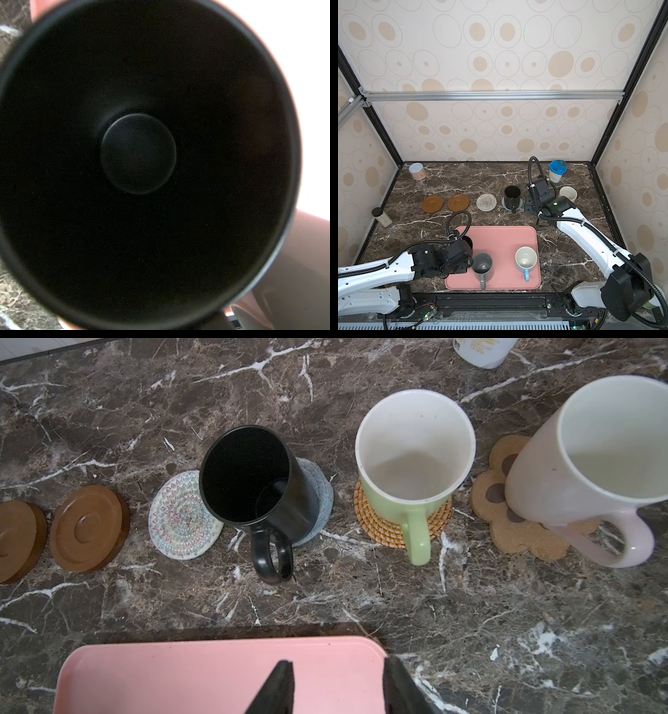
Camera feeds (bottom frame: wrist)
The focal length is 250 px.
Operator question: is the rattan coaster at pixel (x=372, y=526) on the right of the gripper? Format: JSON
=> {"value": true}
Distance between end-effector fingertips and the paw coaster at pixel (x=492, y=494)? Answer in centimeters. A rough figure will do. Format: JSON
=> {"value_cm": 25}
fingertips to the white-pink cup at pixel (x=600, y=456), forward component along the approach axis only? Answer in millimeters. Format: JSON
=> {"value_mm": 148}
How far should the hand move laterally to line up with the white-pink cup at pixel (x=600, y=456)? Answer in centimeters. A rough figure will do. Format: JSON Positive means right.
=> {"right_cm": 21}
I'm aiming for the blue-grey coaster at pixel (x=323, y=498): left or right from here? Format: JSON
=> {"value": "left"}
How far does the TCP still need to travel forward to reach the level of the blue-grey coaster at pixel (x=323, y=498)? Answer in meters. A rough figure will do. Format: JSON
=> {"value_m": 0.21}
